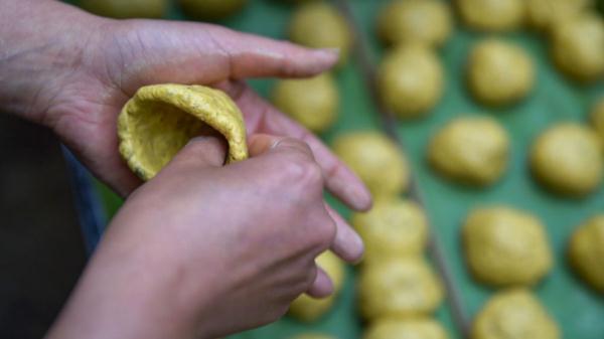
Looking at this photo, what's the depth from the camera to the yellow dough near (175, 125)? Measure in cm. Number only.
48.5
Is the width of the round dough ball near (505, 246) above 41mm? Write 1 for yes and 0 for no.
1
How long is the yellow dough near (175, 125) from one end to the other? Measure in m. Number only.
0.059
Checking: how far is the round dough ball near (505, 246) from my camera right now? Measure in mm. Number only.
651
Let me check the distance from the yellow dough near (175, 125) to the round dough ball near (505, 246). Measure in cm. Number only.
26.4
